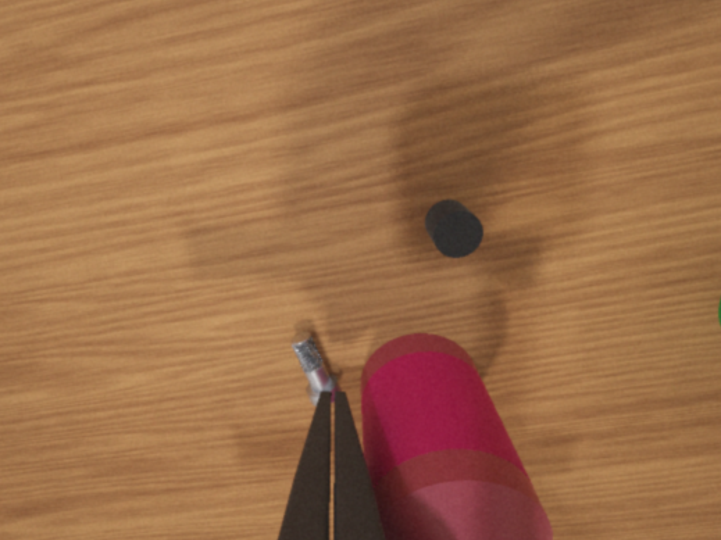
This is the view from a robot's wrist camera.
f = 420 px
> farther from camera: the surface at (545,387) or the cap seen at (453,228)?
the surface at (545,387)
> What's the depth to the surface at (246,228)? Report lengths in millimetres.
170 millimetres
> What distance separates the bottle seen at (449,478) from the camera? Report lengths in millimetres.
119 millimetres
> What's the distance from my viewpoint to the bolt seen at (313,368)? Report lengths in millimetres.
183 millimetres
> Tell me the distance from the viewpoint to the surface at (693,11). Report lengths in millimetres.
147 millimetres
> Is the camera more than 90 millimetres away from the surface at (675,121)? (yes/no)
yes
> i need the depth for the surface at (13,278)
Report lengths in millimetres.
175 millimetres
